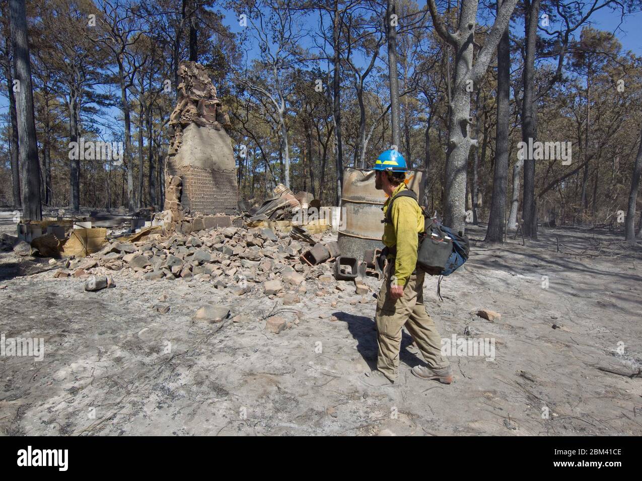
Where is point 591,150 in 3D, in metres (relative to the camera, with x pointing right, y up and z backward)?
(17.63, 5.90, -21.68)

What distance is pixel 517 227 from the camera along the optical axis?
14.8 m

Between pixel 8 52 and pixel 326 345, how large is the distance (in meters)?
26.4

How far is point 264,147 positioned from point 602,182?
29606 mm

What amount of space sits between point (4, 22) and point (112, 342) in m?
24.0

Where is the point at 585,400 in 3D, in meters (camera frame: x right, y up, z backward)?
(2.14, -1.29, -2.68)

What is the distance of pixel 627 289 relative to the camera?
5.99 metres

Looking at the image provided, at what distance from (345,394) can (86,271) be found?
5.97 metres

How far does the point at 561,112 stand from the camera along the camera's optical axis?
21672 millimetres

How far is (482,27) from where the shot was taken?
16.3m

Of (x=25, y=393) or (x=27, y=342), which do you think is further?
(x=27, y=342)

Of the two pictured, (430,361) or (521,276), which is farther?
(521,276)

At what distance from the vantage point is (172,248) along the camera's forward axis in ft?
23.7

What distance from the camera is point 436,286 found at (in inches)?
243

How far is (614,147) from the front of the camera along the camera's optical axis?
21.3 m

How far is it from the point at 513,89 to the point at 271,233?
57.7 ft

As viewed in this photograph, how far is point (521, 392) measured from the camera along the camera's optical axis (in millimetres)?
2794

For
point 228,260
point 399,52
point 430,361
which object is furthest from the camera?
point 399,52

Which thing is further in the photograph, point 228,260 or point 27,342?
point 228,260

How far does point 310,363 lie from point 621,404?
100 inches

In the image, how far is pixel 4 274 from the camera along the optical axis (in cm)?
610

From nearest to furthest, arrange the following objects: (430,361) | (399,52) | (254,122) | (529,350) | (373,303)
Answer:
(430,361), (529,350), (373,303), (399,52), (254,122)

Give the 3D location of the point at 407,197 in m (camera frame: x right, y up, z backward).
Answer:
(0.74, 0.37, -2.85)
